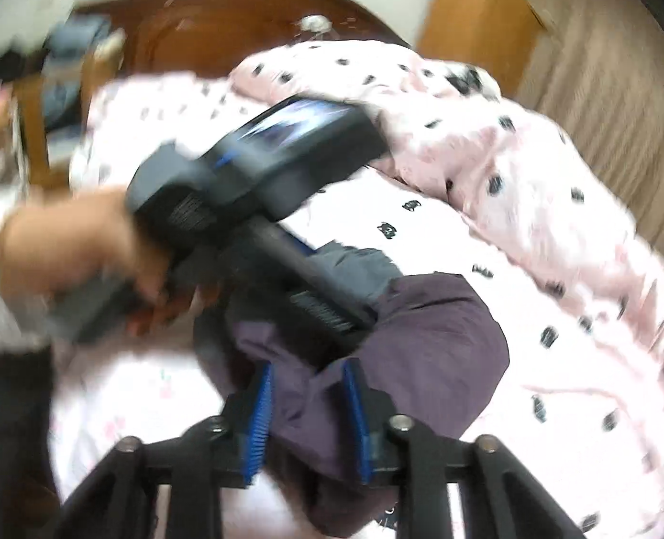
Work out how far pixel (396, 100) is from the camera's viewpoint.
0.526 m
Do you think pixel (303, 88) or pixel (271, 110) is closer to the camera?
pixel (271, 110)
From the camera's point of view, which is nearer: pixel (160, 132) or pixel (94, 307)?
pixel (94, 307)
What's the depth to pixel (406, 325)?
0.163 m
